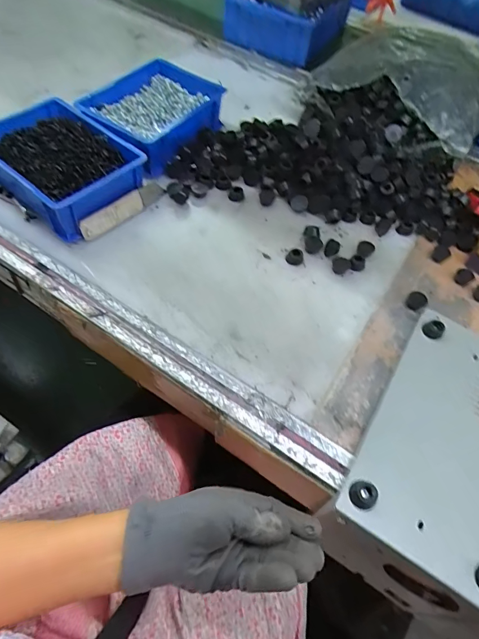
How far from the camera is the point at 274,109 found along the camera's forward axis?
82.9cm

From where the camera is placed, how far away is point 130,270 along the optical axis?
1.630 feet

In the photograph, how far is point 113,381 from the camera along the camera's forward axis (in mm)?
1291

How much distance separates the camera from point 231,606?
1.336ft

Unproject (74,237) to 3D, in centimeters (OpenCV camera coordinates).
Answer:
(-21.3, -10.6, 50.9)

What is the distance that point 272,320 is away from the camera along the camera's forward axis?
479mm

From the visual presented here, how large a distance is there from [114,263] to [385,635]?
63.7cm

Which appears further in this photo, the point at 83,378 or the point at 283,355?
the point at 83,378

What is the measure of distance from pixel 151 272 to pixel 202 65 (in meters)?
0.551

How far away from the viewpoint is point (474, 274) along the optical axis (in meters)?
0.536

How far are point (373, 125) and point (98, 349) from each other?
1.757ft

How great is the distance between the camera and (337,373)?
0.444 meters

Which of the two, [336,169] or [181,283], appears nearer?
[181,283]

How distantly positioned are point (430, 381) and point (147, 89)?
2.039 ft

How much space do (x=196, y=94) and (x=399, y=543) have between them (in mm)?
682

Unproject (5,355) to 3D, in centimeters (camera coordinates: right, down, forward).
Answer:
(-72.0, 11.2, 121.2)

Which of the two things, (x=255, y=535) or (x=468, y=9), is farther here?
(x=468, y=9)

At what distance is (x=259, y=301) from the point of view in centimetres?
49.4

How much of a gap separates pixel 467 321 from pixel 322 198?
0.840ft

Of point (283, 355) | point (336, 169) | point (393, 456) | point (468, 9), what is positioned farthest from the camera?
point (468, 9)

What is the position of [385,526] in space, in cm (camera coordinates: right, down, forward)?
(12.9, 18.3, 34.8)

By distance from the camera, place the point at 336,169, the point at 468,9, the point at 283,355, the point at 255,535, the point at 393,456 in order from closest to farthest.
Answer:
the point at 255,535 < the point at 393,456 < the point at 283,355 < the point at 336,169 < the point at 468,9

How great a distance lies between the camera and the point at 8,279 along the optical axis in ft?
1.752
